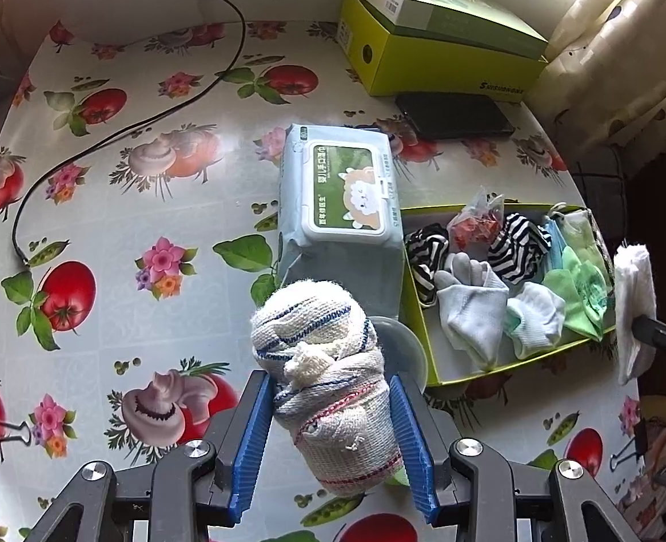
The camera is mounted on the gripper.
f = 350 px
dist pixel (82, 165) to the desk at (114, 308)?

approximately 18.3 cm

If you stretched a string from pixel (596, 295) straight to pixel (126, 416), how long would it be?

approximately 45.6 cm

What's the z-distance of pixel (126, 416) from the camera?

approximately 23.4 cm

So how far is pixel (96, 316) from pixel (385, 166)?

approximately 28.3 cm

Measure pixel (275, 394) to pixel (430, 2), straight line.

approximately 39.7 cm

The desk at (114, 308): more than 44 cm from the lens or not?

nope

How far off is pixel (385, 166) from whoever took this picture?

approximately 28.4 cm

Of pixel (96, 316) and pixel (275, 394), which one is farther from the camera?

pixel (96, 316)

